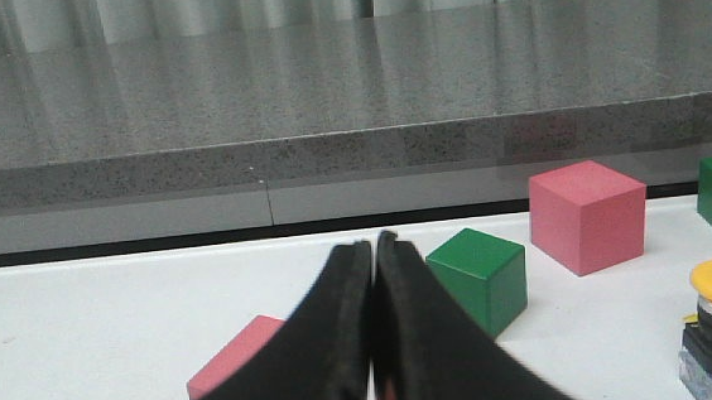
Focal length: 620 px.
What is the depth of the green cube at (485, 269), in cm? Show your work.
Real size ≈ 6.8 cm
Edge pixels: (454, 236), (523, 309)
Size in pixels = √((523 − 454)² + (309 − 236)²) = 100 px
Distance = focal length × real size / size in pixels = 620 × 6.8 / 100 = 42.2 cm
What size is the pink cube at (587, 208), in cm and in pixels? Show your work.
Real size ≈ 9.2 cm
Edge pixels: (587, 160), (587, 273)
Size in pixels = 273 − 160 = 113 px
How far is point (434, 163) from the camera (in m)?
0.544
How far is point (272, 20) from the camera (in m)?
1.152
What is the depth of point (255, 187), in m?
0.556
